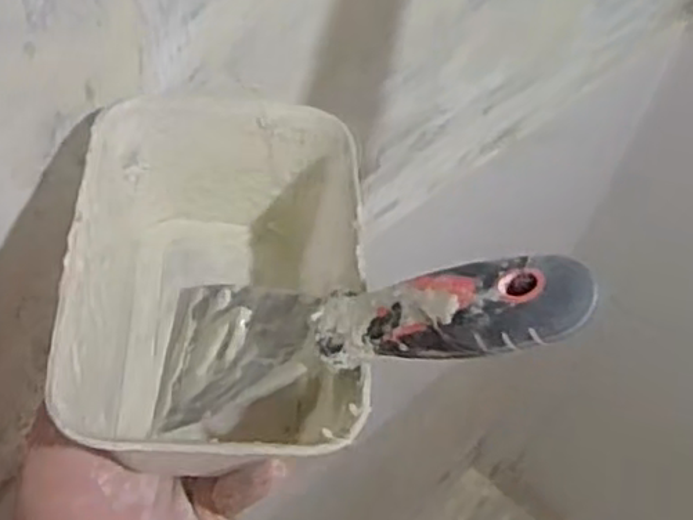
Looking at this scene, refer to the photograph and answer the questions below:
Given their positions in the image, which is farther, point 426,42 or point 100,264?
point 426,42

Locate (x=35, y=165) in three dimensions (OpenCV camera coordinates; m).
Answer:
(-0.148, -0.045, 0.402)

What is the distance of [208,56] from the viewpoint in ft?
1.46

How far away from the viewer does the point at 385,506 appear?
5.739ft

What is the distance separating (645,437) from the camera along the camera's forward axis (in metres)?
1.61

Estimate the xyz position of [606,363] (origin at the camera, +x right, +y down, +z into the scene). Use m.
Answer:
(0.496, 0.197, 1.648)

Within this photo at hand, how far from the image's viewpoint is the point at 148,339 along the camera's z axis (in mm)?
403

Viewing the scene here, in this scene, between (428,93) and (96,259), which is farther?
(428,93)

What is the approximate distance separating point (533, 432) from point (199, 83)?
144.9cm

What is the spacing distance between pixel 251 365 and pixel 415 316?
0.292ft

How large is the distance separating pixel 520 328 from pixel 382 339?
55mm

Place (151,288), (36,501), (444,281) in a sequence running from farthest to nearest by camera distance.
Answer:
(151,288), (36,501), (444,281)

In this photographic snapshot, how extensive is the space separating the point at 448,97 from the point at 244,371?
15.92 inches

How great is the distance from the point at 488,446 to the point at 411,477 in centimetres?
17.4

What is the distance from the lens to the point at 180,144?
0.41 m

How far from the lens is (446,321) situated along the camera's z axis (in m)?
0.29

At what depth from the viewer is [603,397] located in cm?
165.9

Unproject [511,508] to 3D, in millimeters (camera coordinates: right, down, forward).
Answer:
(338, 511, 1768)

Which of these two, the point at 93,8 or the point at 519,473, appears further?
the point at 519,473

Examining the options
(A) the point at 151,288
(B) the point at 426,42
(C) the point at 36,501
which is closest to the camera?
(C) the point at 36,501

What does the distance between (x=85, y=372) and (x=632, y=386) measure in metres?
1.45

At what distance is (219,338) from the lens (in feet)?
1.24

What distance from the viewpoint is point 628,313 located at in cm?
161.3
